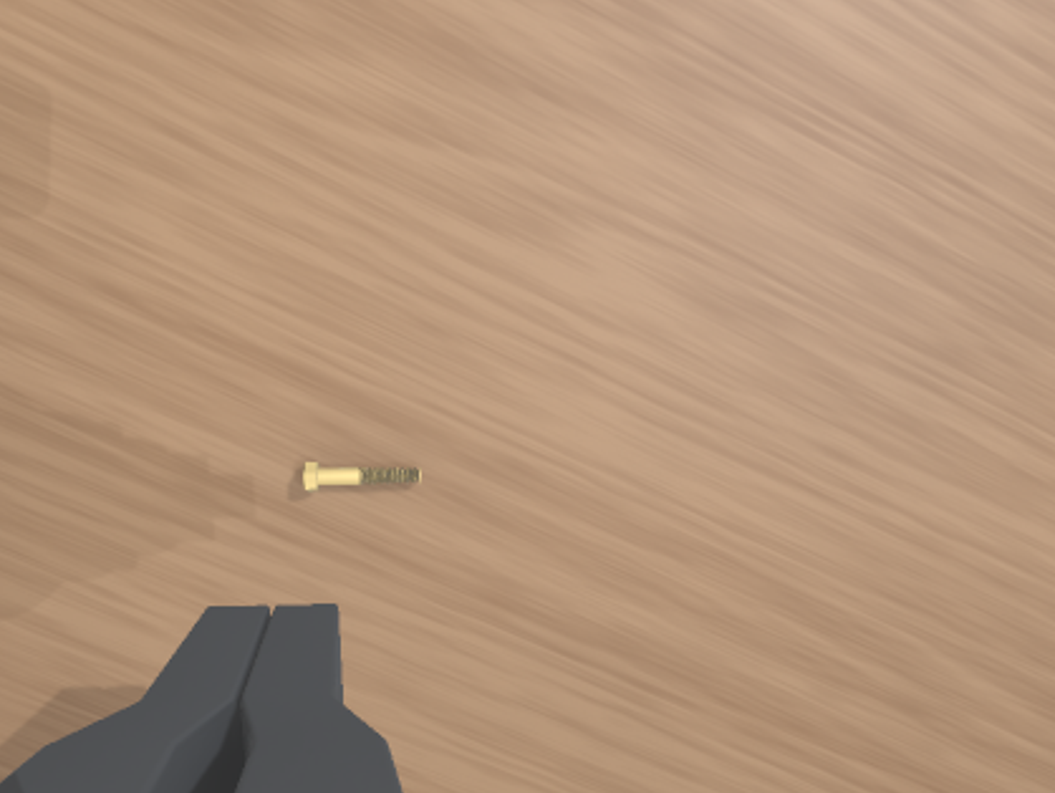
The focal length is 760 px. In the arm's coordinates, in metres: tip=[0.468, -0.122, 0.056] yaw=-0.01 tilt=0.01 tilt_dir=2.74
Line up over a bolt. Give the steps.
Bolt: at (354, 476)
Going straight down, the gripper lands at: (333, 499)
Offset right in the picture ≈ 0.006 m
Offset up in the picture ≈ 0.007 m
Picture right, in the arm's axes = (cos(yaw), sin(yaw)) = (cos(-0.01), sin(-0.01)) = (1.000, -0.010)
Picture up, in the arm's axes = (-sin(yaw), cos(yaw)) = (0.010, 1.000)
Move = offset right · picture right + offset up · picture up = 0.006 · (1.000, -0.010) + 0.007 · (0.010, 1.000) = (0.006, 0.007) m
Goal = tip + move = (0.468, -0.122) + (0.006, 0.007) = (0.474, -0.115) m
Length of the move = √(0.006² + 0.007²) = 0.009 m
Lined up before the move (within 0.02 m)? 0.009 < 0.02, so yes
